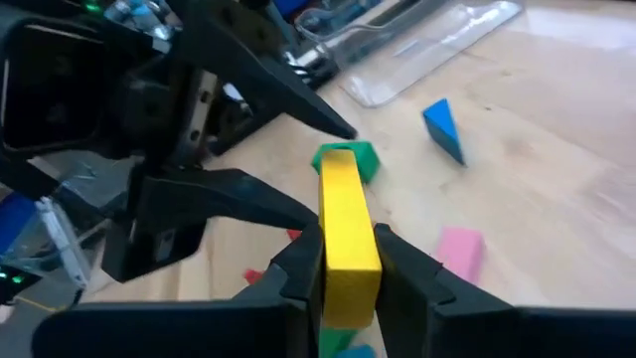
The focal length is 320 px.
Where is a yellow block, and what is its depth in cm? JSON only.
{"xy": [354, 267], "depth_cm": 8.3}
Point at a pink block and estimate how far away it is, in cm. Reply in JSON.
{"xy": [460, 249], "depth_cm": 20.9}
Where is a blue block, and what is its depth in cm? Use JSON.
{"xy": [438, 115], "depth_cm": 28.2}
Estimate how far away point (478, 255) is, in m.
0.21
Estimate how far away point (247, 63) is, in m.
0.13
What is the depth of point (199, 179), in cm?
15.0
